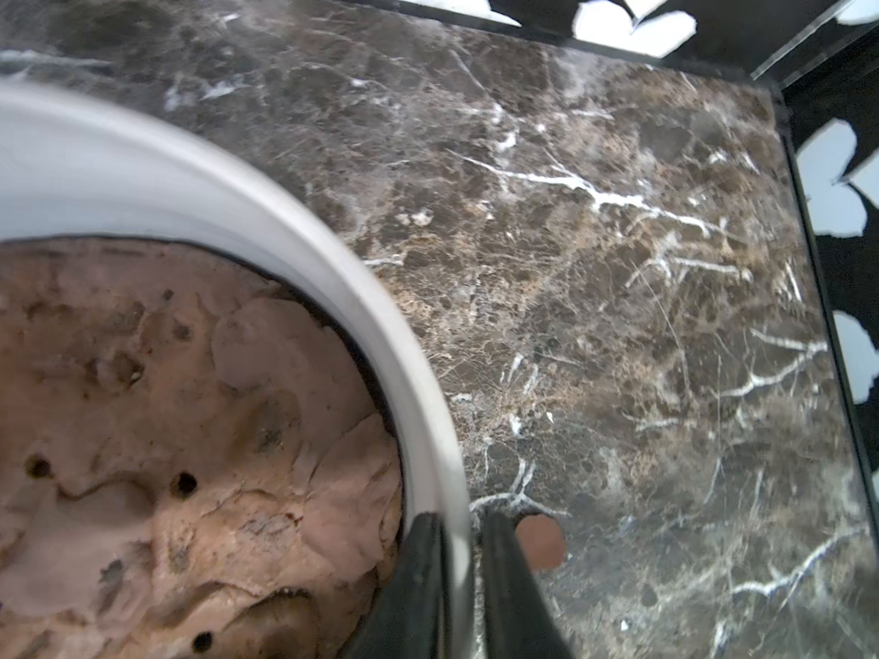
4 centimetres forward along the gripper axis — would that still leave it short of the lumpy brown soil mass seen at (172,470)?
no
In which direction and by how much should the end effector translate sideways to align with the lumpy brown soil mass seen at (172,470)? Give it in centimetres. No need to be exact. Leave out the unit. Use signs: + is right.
-10
